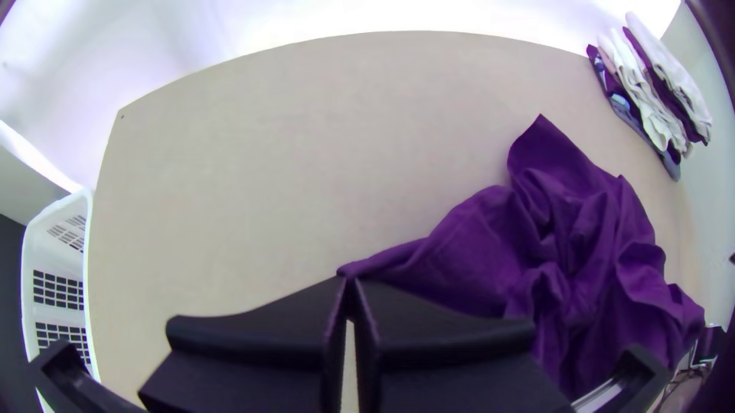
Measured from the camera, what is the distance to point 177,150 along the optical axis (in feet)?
0.840

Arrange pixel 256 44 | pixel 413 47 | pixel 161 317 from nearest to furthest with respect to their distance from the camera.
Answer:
pixel 161 317 < pixel 413 47 < pixel 256 44

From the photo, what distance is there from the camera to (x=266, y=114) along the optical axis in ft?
0.866

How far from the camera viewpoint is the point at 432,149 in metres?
0.243

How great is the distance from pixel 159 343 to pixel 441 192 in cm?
31.3

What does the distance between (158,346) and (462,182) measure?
342 mm

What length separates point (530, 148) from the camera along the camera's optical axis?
0.213m

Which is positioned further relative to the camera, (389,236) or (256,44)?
(256,44)

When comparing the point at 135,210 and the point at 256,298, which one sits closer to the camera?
the point at 256,298

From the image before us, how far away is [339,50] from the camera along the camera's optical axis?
0.968ft

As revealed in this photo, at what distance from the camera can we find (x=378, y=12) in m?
0.320

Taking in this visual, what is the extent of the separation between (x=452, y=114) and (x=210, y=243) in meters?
0.278

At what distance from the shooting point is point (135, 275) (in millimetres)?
210

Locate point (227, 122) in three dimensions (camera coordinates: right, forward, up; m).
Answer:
(-0.137, 0.263, 0.100)

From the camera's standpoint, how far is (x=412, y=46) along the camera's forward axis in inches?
11.71

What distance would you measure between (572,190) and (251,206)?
0.318m

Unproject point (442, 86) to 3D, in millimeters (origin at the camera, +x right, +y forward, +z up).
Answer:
(110, 271, 146)

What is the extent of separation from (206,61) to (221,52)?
0.104ft

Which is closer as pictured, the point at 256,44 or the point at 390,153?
the point at 390,153

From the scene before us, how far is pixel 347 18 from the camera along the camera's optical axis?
32.6 cm

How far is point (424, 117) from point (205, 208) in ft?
0.788

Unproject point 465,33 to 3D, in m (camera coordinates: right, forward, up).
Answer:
(0.180, 0.313, 0.277)

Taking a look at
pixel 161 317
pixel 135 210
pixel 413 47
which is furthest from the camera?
pixel 413 47
